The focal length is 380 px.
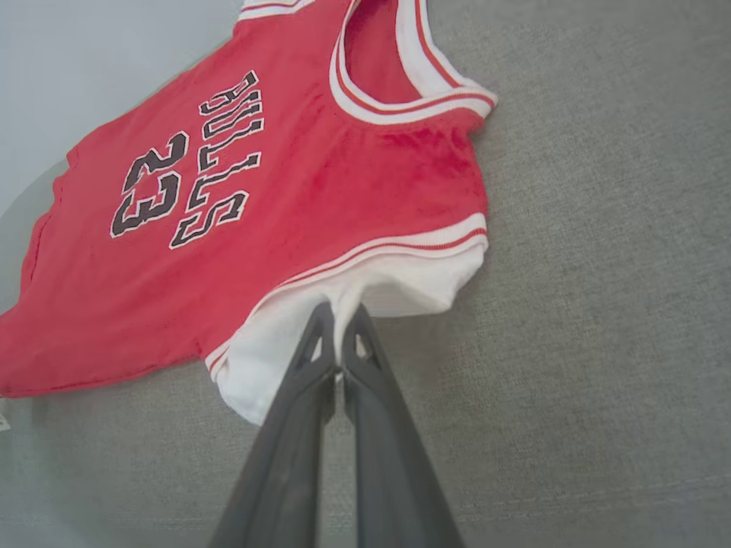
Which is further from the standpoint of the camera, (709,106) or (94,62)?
(94,62)

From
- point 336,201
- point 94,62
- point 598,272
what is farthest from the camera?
point 94,62

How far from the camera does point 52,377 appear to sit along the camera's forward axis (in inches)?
9.64

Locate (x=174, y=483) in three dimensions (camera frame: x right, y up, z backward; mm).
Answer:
(-103, -113, -190)

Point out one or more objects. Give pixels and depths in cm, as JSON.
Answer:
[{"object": "garment", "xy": [292, 205], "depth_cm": 21.8}]

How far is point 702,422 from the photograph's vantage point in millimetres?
123

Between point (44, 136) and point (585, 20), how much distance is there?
863 mm

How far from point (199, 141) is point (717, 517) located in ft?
1.16

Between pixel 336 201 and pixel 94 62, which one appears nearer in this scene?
pixel 336 201

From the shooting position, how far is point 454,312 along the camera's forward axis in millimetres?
165

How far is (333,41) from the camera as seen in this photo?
0.27 metres

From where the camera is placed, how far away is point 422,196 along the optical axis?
189 millimetres

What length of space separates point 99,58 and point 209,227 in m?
0.56

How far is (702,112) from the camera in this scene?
15.8cm

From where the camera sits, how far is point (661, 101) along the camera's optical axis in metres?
0.17

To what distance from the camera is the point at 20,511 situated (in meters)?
0.23

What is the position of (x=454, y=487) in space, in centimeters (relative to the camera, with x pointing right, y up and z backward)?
(3.6, -8.6, -14.6)

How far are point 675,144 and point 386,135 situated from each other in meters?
0.13
